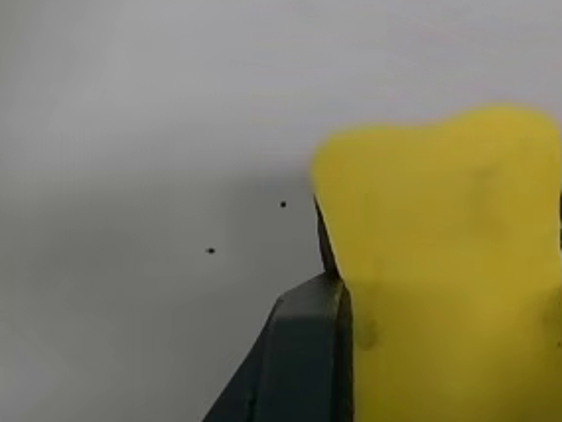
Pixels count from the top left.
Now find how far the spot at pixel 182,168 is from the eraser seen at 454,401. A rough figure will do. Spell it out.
seven centimetres
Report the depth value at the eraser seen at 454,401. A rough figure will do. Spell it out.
eight centimetres
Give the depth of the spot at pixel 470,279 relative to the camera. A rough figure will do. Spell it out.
nine centimetres
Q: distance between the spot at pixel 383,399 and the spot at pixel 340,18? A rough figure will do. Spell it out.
nine centimetres
